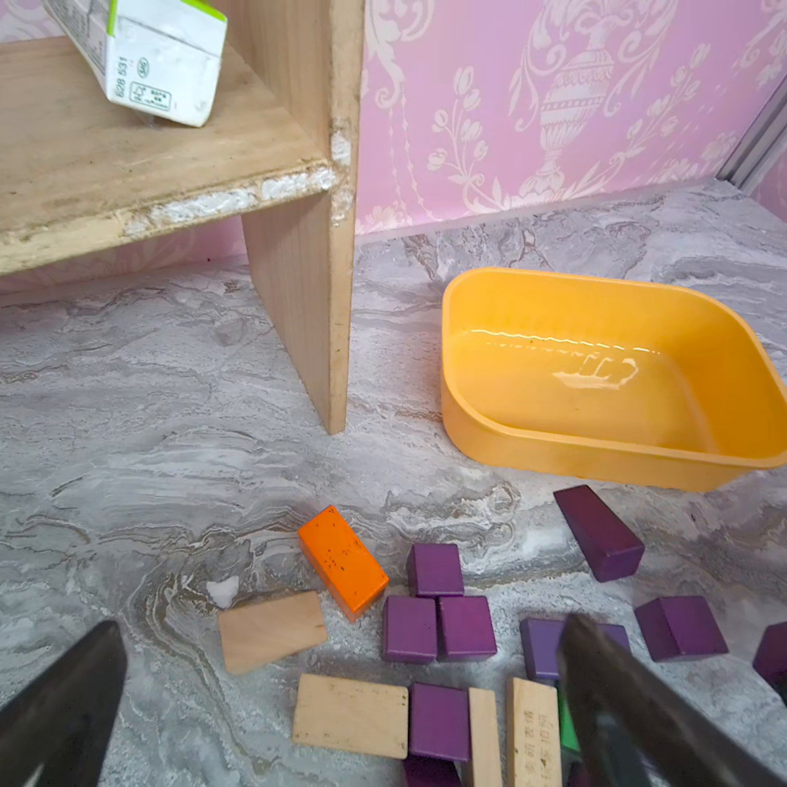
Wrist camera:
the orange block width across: 32 millimetres
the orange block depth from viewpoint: 278 millimetres
